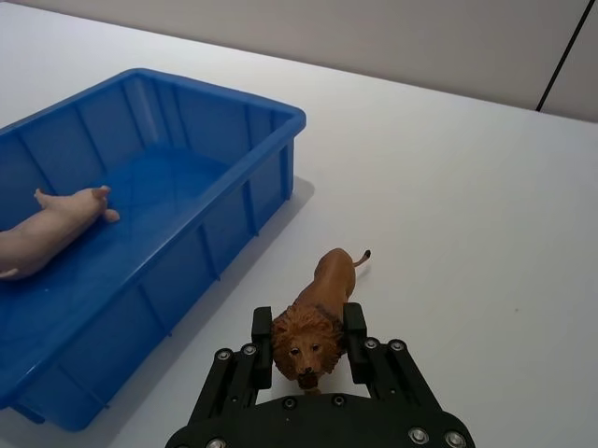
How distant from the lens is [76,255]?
264 millimetres

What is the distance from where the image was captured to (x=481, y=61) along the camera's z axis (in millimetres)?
415

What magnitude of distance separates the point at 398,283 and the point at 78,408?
0.19 meters

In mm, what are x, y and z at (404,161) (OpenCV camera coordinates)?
(101, -60, 346)

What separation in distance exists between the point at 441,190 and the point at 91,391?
11.23 inches

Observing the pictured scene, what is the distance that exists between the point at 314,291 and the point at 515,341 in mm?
134

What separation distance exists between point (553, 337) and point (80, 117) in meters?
0.37

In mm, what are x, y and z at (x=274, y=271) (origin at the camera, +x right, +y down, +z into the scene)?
(-16, 32, 255)

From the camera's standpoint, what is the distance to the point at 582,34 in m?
0.36

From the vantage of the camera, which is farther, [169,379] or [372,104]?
[372,104]

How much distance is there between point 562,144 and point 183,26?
0.54 metres

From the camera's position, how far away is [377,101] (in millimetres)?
430

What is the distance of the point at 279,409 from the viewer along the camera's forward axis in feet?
0.35

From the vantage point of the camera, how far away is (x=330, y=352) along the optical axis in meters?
0.15

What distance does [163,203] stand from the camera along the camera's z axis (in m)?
0.30

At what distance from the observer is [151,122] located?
349 mm

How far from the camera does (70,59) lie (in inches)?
20.85

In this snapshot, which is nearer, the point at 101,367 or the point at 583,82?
the point at 101,367

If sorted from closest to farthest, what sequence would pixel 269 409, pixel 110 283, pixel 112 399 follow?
pixel 269 409 < pixel 110 283 < pixel 112 399

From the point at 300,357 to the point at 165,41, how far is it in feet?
1.88

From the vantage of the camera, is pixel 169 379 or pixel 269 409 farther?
pixel 169 379

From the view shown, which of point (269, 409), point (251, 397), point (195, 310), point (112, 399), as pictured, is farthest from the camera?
point (195, 310)

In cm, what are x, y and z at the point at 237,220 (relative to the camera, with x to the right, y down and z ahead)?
(-3.9, -0.3, 24.5)
